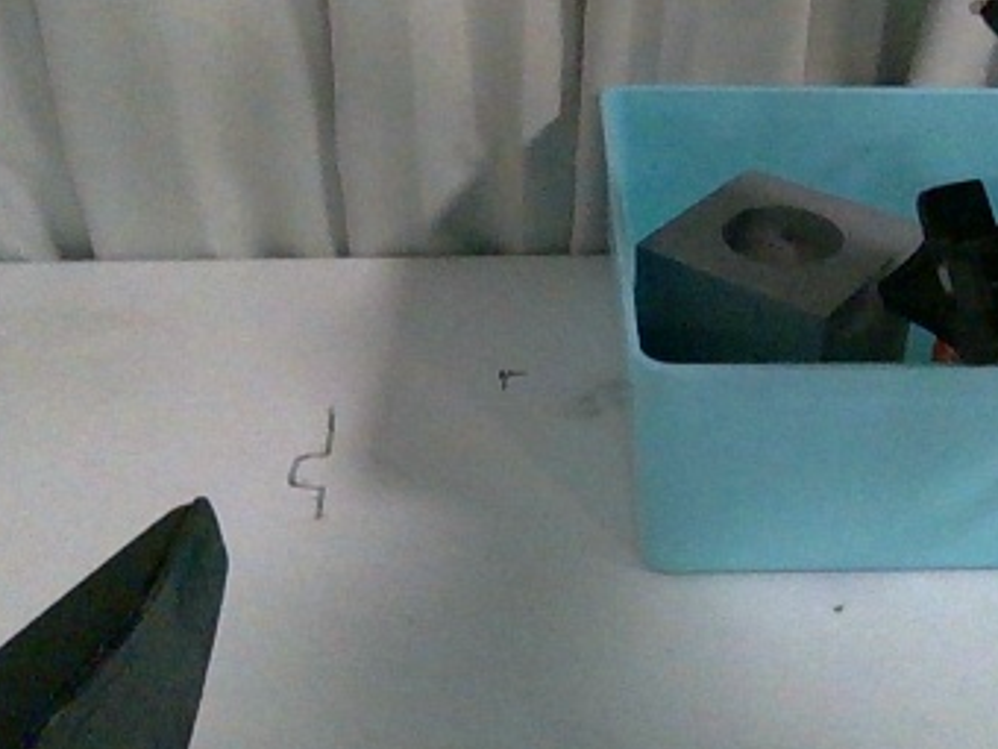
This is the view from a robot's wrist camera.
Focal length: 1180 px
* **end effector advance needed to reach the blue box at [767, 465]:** 241 mm
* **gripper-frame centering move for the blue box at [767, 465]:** Right by 61 mm, down by 192 mm
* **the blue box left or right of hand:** Right
